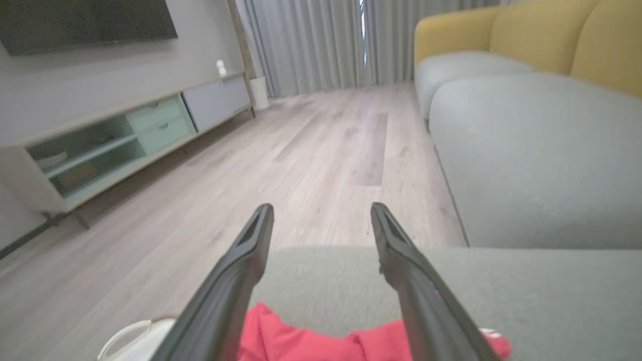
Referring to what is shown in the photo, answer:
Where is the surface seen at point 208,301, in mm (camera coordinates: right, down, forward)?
(-28, 28, 60)

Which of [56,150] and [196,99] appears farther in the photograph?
[196,99]

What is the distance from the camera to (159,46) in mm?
1996

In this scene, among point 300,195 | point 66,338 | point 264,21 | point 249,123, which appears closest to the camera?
point 66,338

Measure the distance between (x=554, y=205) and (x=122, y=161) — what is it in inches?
85.17

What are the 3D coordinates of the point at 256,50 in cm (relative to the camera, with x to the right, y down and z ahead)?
(-90.5, -198.0, 340.0)

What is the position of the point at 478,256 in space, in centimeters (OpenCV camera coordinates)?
(20.3, 8.5, 31.1)

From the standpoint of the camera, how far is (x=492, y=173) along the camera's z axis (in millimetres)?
541

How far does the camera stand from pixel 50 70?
131.7cm

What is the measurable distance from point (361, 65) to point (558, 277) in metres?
3.443

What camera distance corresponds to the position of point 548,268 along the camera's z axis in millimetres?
271

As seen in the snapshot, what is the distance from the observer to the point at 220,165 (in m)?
1.720

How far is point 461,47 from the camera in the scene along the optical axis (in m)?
2.115

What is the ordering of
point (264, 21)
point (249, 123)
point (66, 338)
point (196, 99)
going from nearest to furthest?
1. point (66, 338)
2. point (196, 99)
3. point (249, 123)
4. point (264, 21)

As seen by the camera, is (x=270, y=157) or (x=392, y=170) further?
(x=270, y=157)

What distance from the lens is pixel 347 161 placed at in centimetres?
144.1

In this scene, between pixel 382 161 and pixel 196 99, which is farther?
pixel 196 99

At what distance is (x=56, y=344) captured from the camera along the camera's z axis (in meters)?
0.701

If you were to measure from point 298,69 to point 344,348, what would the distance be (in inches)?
146.55

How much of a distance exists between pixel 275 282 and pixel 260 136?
1.961 meters

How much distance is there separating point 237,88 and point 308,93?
133.3 centimetres

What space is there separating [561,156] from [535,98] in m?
0.409

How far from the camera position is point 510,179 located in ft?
1.599
